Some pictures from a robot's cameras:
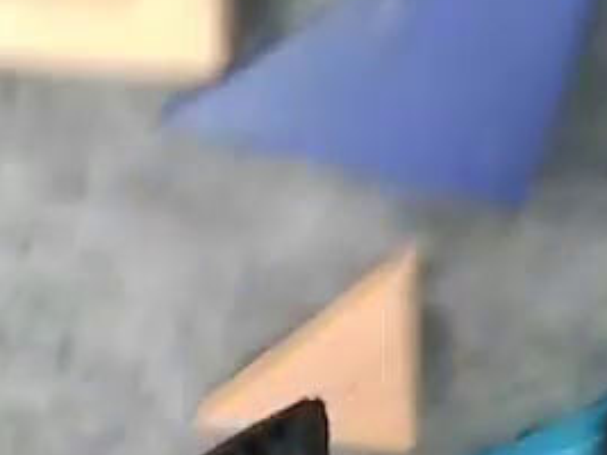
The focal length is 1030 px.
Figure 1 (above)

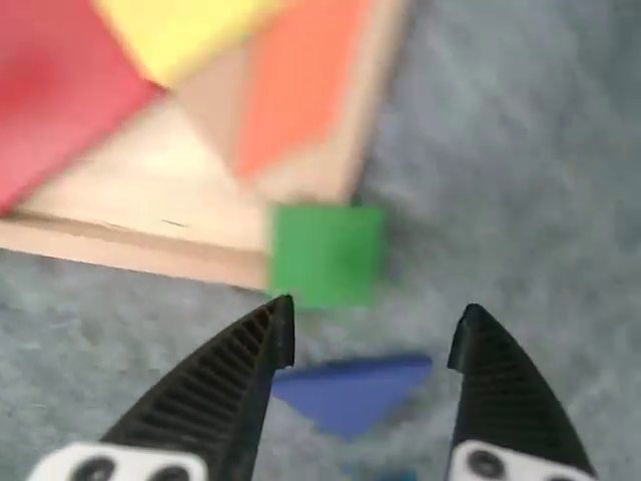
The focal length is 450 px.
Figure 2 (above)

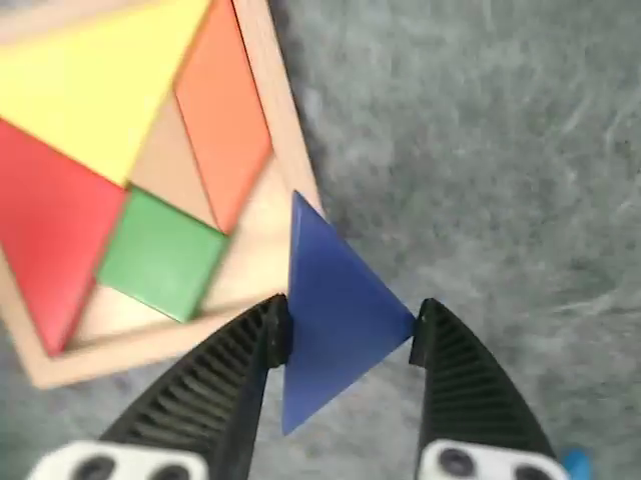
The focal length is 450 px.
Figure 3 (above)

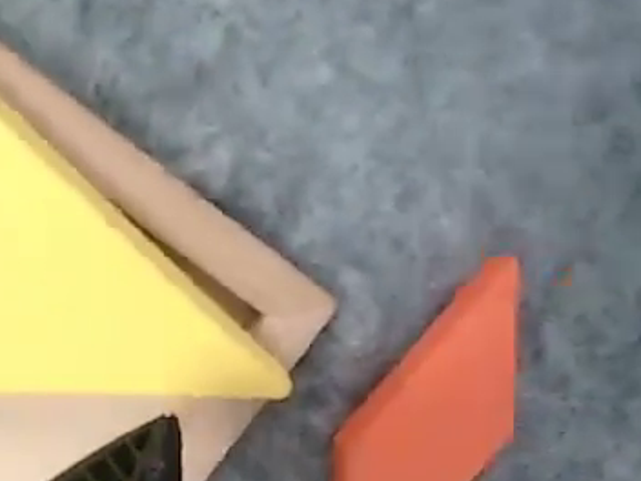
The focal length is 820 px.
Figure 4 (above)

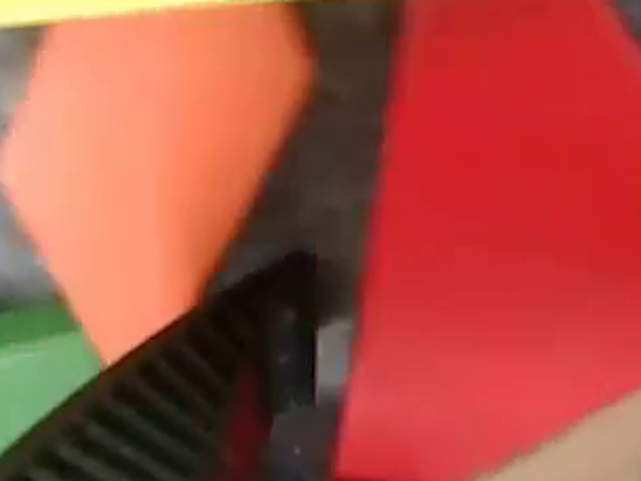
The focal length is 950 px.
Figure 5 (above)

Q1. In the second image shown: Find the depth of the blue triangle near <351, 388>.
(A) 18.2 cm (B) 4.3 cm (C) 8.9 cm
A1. A

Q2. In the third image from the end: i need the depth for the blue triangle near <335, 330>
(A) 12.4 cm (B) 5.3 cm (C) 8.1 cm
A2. A

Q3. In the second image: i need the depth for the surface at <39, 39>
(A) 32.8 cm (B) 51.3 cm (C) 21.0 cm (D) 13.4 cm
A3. D

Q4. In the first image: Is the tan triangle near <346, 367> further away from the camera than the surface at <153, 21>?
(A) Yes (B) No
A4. A

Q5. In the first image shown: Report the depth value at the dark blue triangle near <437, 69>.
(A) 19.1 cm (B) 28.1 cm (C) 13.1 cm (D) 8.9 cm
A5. C

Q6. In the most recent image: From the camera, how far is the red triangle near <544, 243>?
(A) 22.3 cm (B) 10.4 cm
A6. B

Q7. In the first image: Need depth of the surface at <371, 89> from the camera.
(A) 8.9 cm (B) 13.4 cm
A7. B

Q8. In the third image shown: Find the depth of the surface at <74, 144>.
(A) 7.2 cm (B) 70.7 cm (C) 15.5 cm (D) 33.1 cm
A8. C

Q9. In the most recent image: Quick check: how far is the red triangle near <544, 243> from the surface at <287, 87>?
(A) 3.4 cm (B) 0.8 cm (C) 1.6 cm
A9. A

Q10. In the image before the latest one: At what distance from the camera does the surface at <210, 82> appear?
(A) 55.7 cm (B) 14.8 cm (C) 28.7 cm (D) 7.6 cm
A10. B

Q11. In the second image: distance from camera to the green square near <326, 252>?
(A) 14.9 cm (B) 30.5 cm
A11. A

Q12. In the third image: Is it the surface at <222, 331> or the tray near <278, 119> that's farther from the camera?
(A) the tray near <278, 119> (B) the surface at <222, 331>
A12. A

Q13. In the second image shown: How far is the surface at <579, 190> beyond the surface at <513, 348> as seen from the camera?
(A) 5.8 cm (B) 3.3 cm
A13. A

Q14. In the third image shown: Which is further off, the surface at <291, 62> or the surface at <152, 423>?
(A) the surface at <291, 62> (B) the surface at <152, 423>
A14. A

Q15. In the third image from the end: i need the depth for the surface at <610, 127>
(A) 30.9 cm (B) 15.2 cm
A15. B

